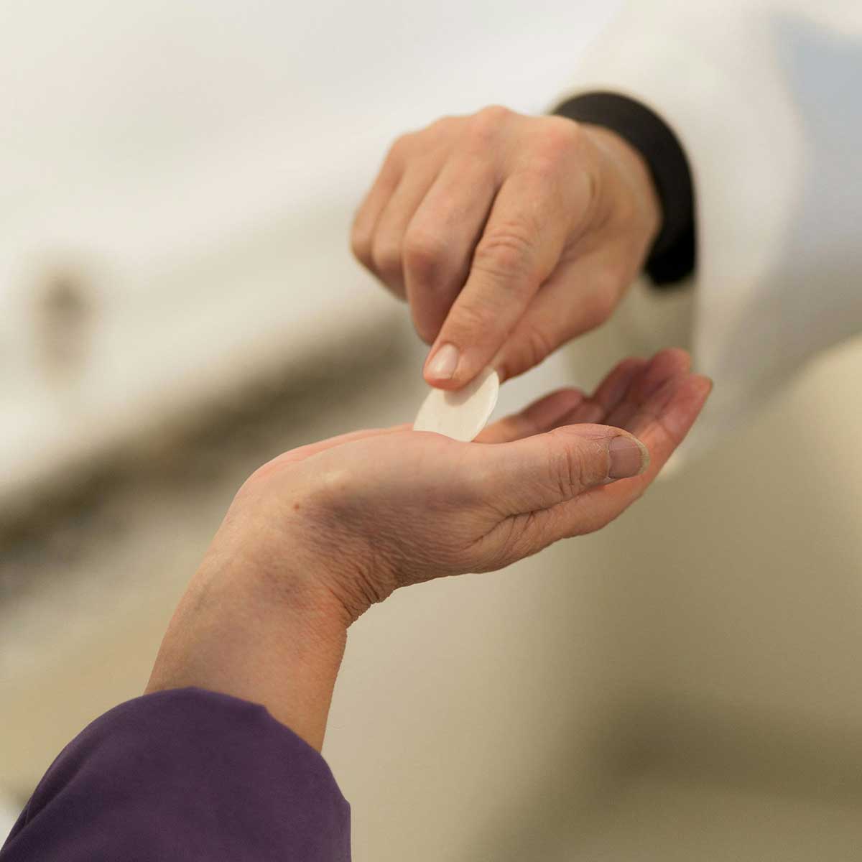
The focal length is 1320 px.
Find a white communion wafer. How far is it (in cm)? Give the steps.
Location: (460, 408)
Edges: (414, 430), (499, 387)
Size in pixels = sqrt((499 - 414)^2 + (430 - 387)^2) = 95 px
Real size: about 3.0 cm
Depth = focal length * real size / size in pixels = 1320 * 3.0 / 95 = 41.7 cm
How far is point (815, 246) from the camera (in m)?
0.479
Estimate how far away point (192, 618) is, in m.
0.339
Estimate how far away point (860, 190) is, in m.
0.476
